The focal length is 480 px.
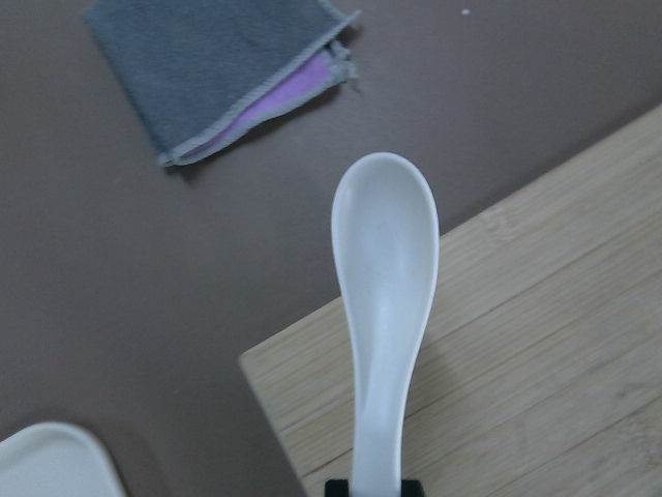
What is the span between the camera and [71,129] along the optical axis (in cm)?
28.7

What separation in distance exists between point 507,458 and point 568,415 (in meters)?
0.033

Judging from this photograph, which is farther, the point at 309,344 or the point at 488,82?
the point at 488,82

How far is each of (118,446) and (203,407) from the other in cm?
4.8

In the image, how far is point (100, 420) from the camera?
248mm

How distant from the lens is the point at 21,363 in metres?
0.258

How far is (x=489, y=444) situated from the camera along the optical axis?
21.4cm

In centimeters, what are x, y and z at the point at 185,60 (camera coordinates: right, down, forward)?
(-8.5, -10.8, 27.7)

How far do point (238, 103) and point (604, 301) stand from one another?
8.35 inches

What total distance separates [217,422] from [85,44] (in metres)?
0.243

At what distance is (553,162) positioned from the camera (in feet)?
0.815

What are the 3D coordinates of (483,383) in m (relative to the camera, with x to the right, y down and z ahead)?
(0.069, 0.062, 0.219)

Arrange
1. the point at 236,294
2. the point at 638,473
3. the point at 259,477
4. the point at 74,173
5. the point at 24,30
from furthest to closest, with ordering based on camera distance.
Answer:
1. the point at 24,30
2. the point at 74,173
3. the point at 236,294
4. the point at 259,477
5. the point at 638,473

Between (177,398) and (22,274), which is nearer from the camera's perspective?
(177,398)

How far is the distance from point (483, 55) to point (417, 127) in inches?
2.19

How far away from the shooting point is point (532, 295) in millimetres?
223

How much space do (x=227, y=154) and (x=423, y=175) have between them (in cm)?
11.1

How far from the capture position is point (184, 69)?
276 mm

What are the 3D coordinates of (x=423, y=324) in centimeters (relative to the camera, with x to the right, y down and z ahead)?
(3.1, 2.7, 16.5)

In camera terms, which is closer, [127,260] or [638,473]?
[638,473]

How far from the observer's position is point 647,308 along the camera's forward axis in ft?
0.710

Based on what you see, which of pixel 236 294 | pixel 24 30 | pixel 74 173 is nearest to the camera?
pixel 236 294

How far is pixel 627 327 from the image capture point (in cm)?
21.6
